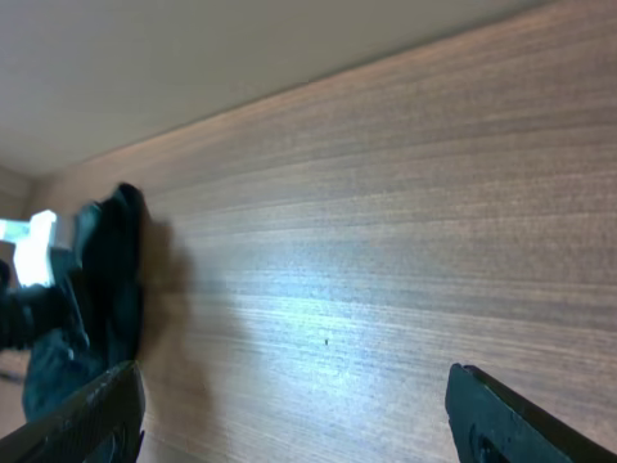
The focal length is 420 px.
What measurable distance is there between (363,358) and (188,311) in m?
0.220

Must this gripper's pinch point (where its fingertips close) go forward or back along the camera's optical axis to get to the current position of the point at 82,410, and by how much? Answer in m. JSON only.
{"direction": "back", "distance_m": 0.026}

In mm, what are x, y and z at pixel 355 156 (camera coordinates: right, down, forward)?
(42, -68, 377)

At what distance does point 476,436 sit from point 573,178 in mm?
238

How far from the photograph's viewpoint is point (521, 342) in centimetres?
25.2

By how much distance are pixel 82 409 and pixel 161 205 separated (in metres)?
0.514

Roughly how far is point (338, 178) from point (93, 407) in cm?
32.6

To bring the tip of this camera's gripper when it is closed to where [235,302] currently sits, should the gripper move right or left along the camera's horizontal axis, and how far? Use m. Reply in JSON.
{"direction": "left", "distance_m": 0.070}

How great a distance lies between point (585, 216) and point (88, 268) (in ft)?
1.560

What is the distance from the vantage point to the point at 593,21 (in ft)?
0.940

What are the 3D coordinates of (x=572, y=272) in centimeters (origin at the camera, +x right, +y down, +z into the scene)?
(15.7, 2.4, 24.8)

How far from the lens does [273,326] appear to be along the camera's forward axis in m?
0.372

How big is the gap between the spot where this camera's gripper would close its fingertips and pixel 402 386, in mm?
215

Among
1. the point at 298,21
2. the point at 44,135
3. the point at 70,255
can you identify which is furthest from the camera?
the point at 44,135

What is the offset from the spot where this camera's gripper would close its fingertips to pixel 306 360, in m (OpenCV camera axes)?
(0.000, 0.071, 0.245)

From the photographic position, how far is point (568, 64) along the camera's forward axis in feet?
0.943

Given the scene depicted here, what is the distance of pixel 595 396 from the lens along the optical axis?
22.4 centimetres

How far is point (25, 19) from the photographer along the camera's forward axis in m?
0.397

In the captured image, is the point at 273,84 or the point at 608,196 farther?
the point at 273,84

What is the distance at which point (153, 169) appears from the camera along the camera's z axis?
1.956 ft

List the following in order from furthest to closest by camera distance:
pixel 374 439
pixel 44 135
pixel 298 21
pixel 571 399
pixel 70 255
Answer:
pixel 44 135 → pixel 70 255 → pixel 298 21 → pixel 374 439 → pixel 571 399

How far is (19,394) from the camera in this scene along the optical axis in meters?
0.629

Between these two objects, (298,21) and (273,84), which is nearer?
(298,21)

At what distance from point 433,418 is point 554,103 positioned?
0.227m

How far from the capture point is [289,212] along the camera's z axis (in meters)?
0.404

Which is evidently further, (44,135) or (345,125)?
(44,135)

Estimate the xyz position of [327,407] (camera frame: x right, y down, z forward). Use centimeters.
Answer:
(1.4, 13.3, 31.6)
